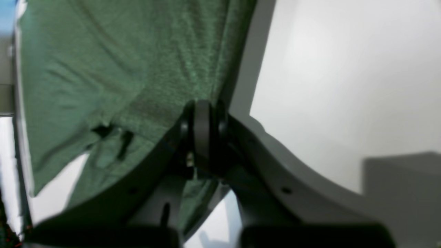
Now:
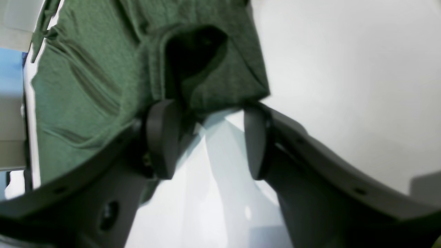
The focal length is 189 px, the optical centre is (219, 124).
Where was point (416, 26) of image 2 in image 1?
out of view
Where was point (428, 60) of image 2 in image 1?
out of view
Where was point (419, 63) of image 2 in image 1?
out of view
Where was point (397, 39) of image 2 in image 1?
out of view
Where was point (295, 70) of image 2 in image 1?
[436, 27]
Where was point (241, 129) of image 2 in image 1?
[322, 101]
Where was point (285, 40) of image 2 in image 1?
out of view
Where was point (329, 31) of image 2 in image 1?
out of view
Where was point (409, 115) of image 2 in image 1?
out of view
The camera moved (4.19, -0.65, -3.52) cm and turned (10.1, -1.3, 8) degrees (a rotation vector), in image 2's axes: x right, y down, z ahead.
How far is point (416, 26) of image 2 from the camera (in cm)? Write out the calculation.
In image 1: out of view, so can't triangulate
Estimated depth ≈ 8.9 cm
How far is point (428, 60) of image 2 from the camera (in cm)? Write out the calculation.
In image 1: out of view, so can't triangulate
Estimated depth ≈ 8.7 cm
